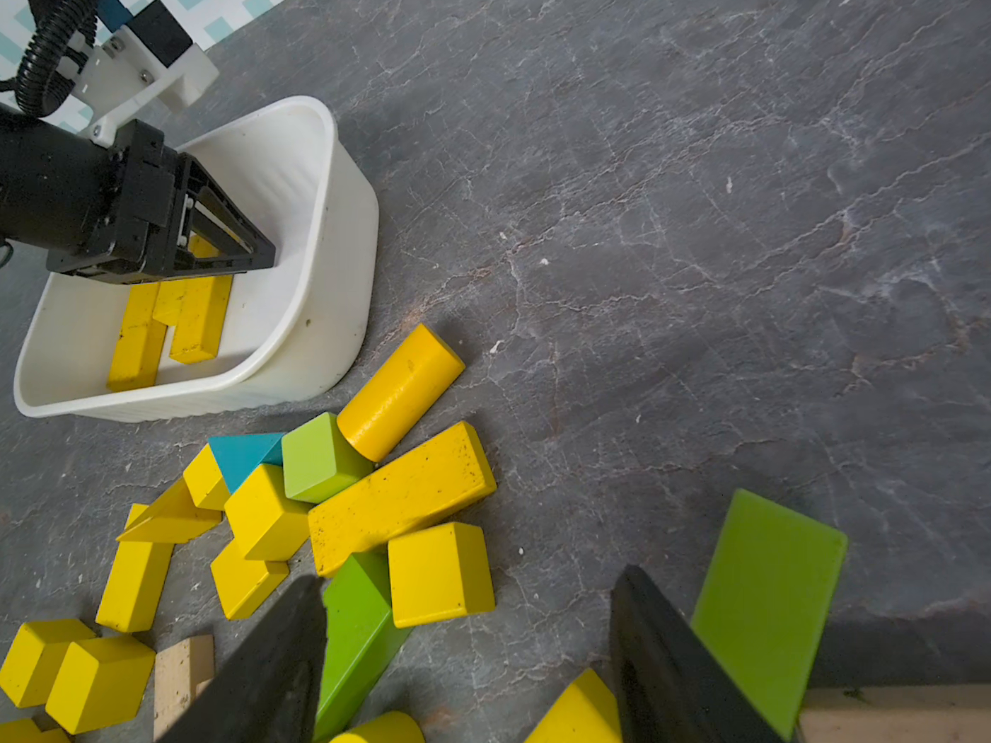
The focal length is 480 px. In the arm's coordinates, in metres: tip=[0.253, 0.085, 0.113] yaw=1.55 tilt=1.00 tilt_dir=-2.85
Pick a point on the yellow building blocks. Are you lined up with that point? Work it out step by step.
Yellow building blocks: pixel (400, 496)
Where the gripper would land if lowered vertically: (583, 606)
Error right in the image ≈ -0.074 m
Error up in the image ≈ 0.040 m
Image right, in the arm's axes = (cos(yaw), sin(yaw)) = (cos(1.55), sin(1.55)) = (0.021, 1.000)
Image up, in the arm's axes = (-sin(yaw), cos(yaw)) = (-1.000, 0.021)
Move = error right × image right + error up × image up = -0.074 × (0.021, 1.000) + 0.040 × (-1.000, 0.021) = (-0.042, -0.073) m
New position = tip + move = (0.253, 0.085) + (-0.042, -0.073) = (0.211, 0.012) m
Length of the move = √((-0.042)² + (-0.073)²) = 0.084 m
Lined up (within 0.02 m)? 0.084 ≥ 0.02, so no
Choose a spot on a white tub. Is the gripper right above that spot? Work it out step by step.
White tub: pixel (340, 239)
Where the gripper would land if lowered vertically: (583, 606)
Error right in the image ≈ -0.095 m
Error up in the image ≈ 0.155 m
Image right, in the arm's axes = (cos(yaw), sin(yaw)) = (cos(1.55), sin(1.55)) = (0.021, 1.000)
Image up, in the arm's axes = (-sin(yaw), cos(yaw)) = (-1.000, 0.021)
Move = error right × image right + error up × image up = -0.095 × (0.021, 1.000) + 0.155 × (-1.000, 0.021) = (-0.157, -0.092) m
New position = tip + move = (0.253, 0.085) + (-0.157, -0.092) = (0.096, -0.007) m
Length of the move = √((-0.157)² + (-0.092)²) = 0.182 m
Lined up (within 0.02 m)? 0.182 ≥ 0.02, so no
